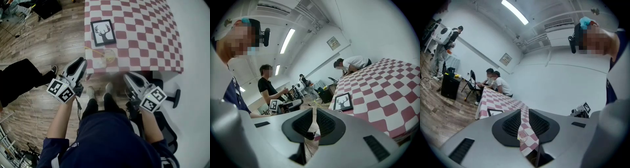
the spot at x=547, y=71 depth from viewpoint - 1.27 m
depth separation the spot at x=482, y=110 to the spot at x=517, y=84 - 1.54 m
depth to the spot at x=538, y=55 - 1.89 m
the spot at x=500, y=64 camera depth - 2.20 m
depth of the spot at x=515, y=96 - 1.59 m
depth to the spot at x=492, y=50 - 1.77 m
